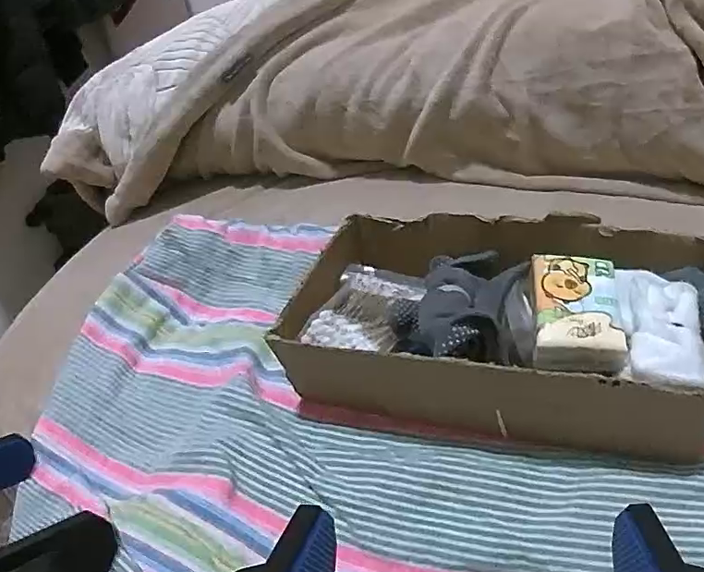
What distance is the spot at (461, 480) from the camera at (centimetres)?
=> About 28.7 centimetres.
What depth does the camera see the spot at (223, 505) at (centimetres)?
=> About 31.3 centimetres.
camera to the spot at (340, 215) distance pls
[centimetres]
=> About 61.9 centimetres.
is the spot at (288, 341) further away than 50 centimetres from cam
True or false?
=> False.
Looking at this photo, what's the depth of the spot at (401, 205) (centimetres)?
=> About 60.1 centimetres.
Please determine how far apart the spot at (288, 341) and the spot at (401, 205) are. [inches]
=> About 12.1 inches.
